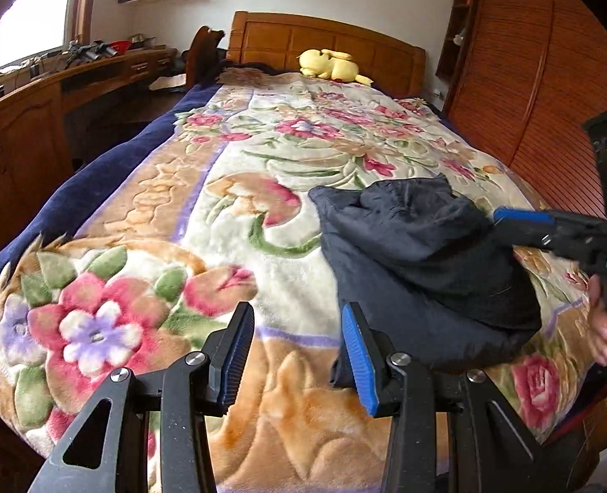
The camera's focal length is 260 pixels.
Input: Which is closer to the camera if you compare pixel x=251, y=254 and the headboard at x=326, y=40? Use a full sentence.
Output: Pixel x=251, y=254 and the headboard at x=326, y=40 differ in depth, and the closer of them is pixel x=251, y=254.
Input: I want to know how far pixel x=423, y=60 is from the headboard at x=326, y=40. Use a full sentence.
Output: Going straight from pixel x=423, y=60 to the headboard at x=326, y=40 covers 75.0 cm.
Input: is pixel x=335, y=240 nearer to camera compared to pixel x=217, y=118
Output: yes
Input: Please report the distance between the lens and pixel x=422, y=142. Use a full sentence.
Output: In this image, the depth of pixel x=422, y=142 is roughly 83.1 cm.
Input: pixel x=431, y=129 or pixel x=164, y=213 nearer to camera
Use a full sentence.
Output: Of the two, pixel x=431, y=129 and pixel x=164, y=213, the one nearest the camera is pixel x=164, y=213.
Input: Please report the distance between the lens and pixel x=423, y=60. Use a full sentence.
Output: The camera depth at pixel x=423, y=60 is 144.2 cm.
Input: Now find how far pixel x=335, y=240 is from pixel x=422, y=142. Use a full sentence.
Output: A string stretched from pixel x=422, y=142 to pixel x=335, y=240 would measure 76.4 cm.
